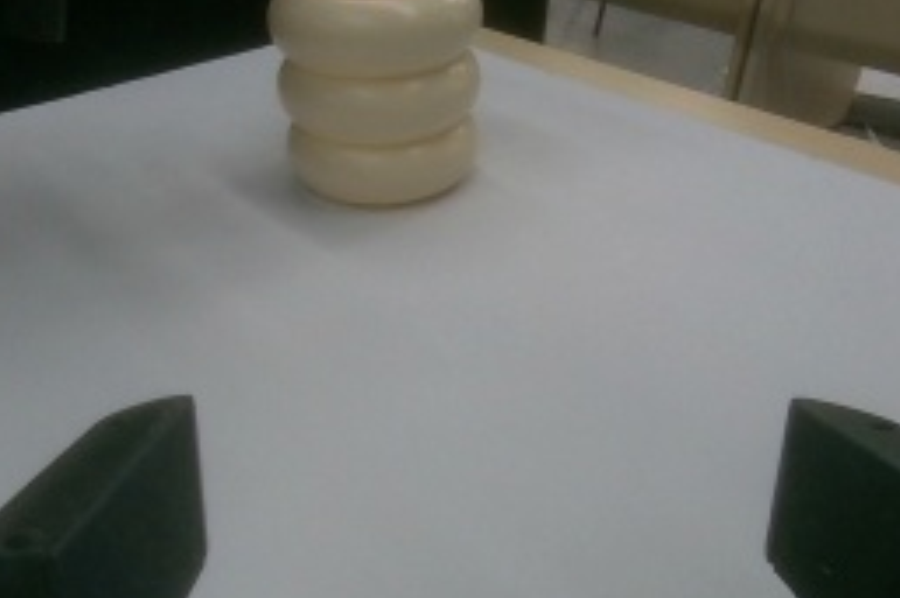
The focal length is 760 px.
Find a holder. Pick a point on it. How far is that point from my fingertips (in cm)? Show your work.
Where the fingertips would meet: at (475, 428), depth ≈ 11.2 cm
Holder: at (376, 85), depth ≈ 35.6 cm
Ahead = object depth - fingertip depth = 35.6 - 11.2 = 24.4 cm
Right of the fingertips ≈ -2.7 cm
Down from the fingertips ≈ -14.6 cm
Total distance = √(ahead² + right² + down²) = √(24.4² + (-2.7)² + (-14.6)²) = 28.6 cm
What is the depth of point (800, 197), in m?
0.40
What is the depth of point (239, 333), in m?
0.32
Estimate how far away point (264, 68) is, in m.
0.57
